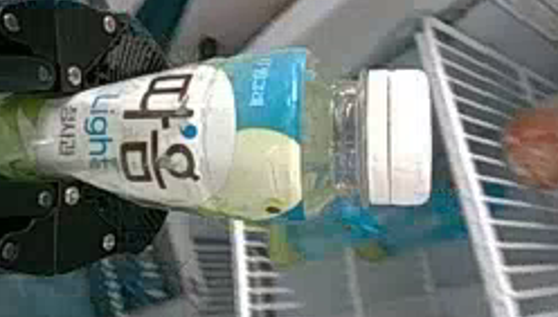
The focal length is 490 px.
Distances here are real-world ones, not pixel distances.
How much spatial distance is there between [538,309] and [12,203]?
65.1 cm

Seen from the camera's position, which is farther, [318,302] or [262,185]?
[318,302]

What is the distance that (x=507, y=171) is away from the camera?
38.6 centimetres

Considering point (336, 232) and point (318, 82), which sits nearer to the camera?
point (318, 82)

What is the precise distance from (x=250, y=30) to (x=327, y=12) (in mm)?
1239

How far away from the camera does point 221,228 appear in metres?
1.03

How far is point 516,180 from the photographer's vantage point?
38.0 centimetres

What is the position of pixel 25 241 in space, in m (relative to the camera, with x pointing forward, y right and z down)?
(0.132, -0.064, 0.021)

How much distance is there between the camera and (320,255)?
1.702ft

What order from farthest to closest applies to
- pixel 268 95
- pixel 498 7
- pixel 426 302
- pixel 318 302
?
1. pixel 426 302
2. pixel 318 302
3. pixel 498 7
4. pixel 268 95

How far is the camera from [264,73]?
13.1cm

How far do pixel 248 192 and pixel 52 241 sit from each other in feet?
0.18

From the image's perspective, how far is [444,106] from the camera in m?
0.36

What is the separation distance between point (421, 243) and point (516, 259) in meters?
0.14

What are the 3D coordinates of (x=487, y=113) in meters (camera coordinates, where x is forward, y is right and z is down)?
(0.434, 0.192, -0.041)

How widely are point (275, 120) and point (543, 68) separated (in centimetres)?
49.5

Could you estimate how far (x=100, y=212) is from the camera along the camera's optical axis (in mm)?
153

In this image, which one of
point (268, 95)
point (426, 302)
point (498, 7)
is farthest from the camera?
point (426, 302)

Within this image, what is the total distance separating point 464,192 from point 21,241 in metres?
0.28

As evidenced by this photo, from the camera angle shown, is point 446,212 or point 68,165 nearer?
point 68,165

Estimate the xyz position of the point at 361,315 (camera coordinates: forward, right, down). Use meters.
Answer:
(0.614, 0.104, 0.197)

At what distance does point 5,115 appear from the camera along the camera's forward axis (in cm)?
15.5

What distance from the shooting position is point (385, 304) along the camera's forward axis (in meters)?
0.69
